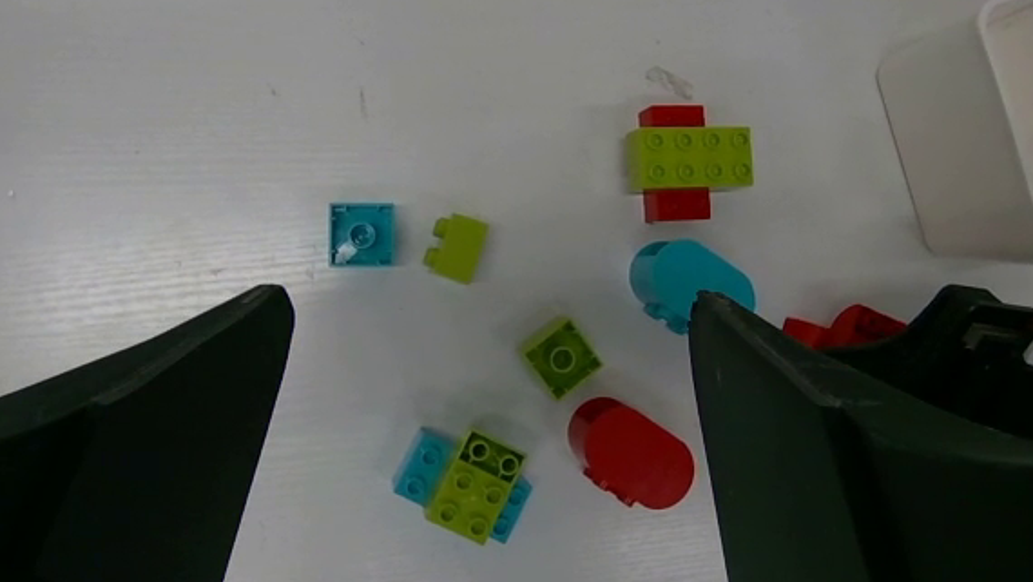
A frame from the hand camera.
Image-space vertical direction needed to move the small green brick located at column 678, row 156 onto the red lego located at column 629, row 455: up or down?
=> Down.
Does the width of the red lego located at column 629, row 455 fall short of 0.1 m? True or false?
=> True.
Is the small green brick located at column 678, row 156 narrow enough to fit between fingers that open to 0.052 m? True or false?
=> True.
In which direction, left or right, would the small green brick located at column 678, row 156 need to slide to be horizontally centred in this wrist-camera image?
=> Left.
